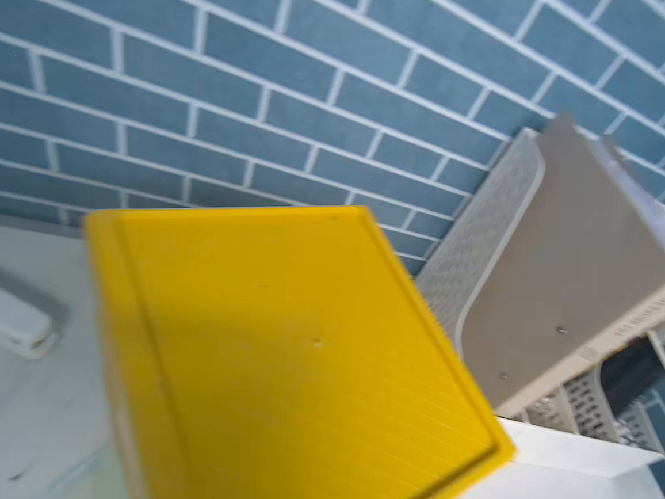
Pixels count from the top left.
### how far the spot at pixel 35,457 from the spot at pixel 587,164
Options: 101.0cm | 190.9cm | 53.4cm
53.4cm

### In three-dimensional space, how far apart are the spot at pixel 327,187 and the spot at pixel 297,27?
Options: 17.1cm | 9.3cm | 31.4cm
17.1cm

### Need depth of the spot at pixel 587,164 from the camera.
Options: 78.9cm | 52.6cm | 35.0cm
35.0cm

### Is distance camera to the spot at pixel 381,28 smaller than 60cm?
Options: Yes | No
Yes

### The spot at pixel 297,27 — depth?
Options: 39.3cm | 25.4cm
39.3cm

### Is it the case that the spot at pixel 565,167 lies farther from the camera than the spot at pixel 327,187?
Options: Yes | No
No

